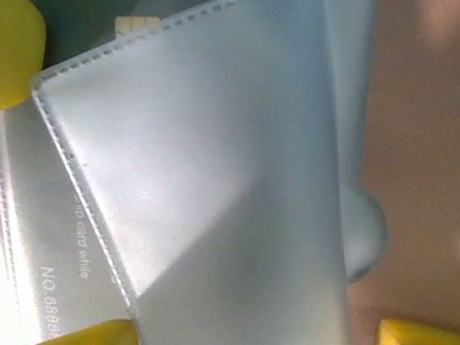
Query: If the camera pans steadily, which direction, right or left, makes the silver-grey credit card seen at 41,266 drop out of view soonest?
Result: Right.
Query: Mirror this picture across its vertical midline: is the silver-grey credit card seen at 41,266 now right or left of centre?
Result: Right.
